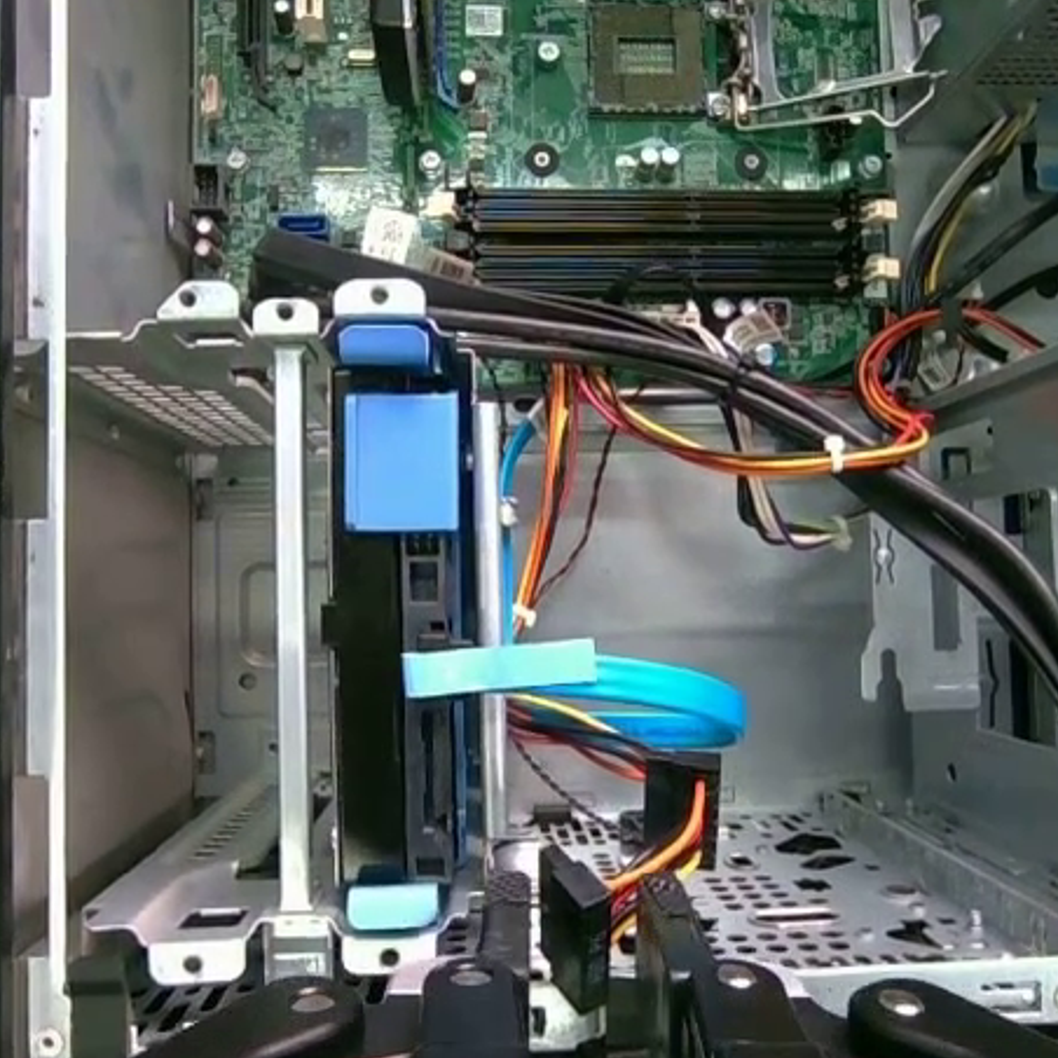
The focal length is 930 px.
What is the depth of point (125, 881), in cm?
19.8
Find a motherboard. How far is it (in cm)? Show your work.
Position in the image: (565, 136)
Opposite edges: (195, 177), (888, 177)
Size in pixels = 888 - 195 = 693 px
Actual size ≈ 24.4 cm
Distance from the camera = focal length * actual size / size in pixels = 930 * 24.4 / 693 = 32.7 cm
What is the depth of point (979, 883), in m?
0.221
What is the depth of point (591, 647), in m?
0.168
